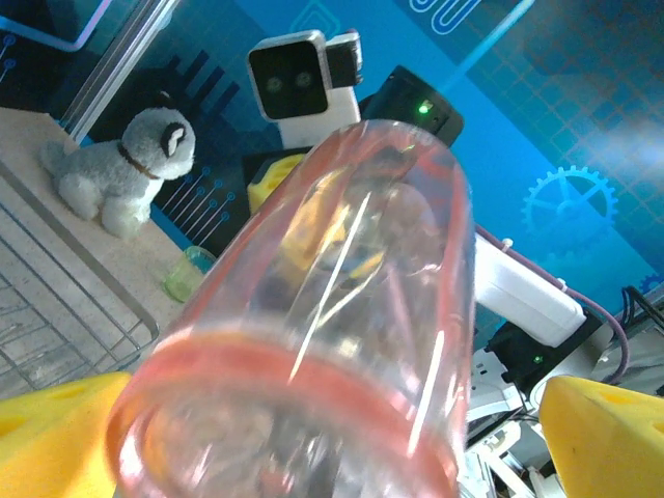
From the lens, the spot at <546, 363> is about 42.8 centimetres away.
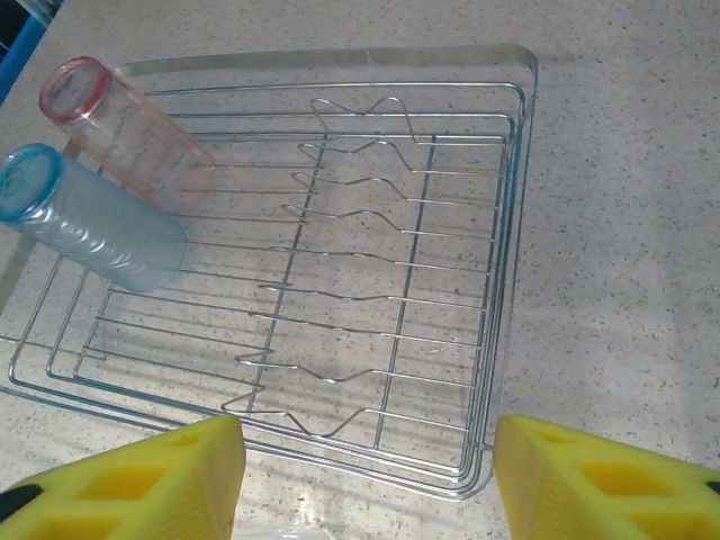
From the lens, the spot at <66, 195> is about 32.0 centimetres away.
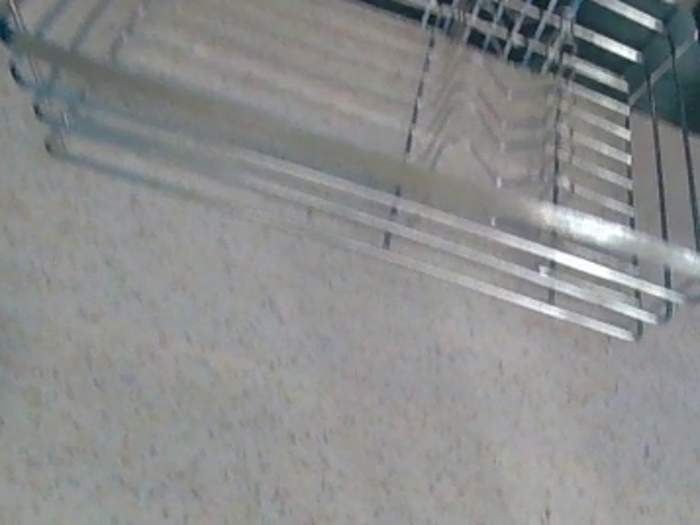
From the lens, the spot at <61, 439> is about 36.9 centimetres away.
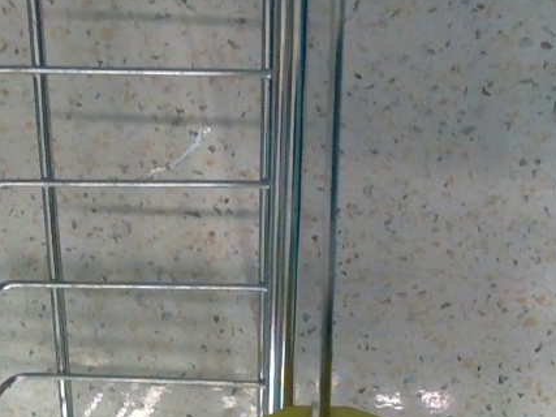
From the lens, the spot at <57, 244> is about 18.2 centimetres away.
